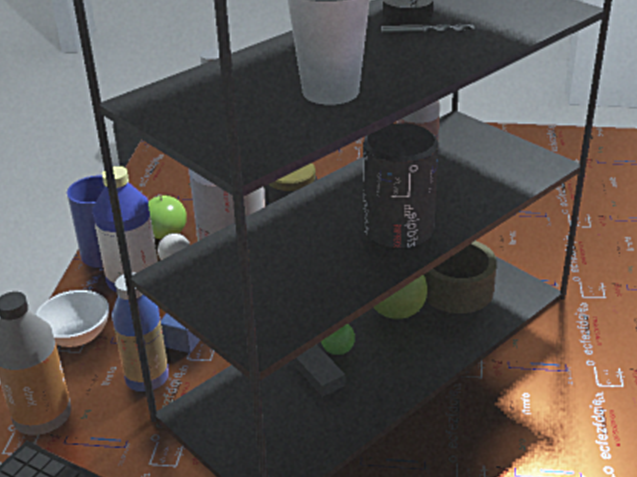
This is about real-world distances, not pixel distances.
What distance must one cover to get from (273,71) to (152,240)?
0.421 m

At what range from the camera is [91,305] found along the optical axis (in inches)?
45.80

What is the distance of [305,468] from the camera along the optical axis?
954mm

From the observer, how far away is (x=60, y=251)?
2794 millimetres

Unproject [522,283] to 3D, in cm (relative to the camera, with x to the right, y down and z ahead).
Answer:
(26.5, 5.9, 118.7)

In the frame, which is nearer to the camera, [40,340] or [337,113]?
[337,113]

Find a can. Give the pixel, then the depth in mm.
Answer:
(400, 185), 887 mm

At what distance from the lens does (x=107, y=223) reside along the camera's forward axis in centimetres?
114.8

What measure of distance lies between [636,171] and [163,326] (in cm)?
77.7

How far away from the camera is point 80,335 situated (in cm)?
109.7

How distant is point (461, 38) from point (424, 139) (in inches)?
4.17

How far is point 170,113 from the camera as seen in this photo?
0.783m

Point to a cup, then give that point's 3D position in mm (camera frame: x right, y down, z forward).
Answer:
(329, 32), at (9, -167, 742)

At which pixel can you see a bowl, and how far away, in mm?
(75, 317), 1165 mm

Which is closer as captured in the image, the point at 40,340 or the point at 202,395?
the point at 40,340

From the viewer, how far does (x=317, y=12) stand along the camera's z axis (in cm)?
73.2

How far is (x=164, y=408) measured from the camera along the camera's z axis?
1.029 metres

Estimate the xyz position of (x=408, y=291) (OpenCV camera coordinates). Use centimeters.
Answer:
(10.7, 6.3, 109.7)

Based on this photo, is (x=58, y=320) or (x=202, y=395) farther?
(x=58, y=320)

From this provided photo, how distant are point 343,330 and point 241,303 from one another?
0.224 metres
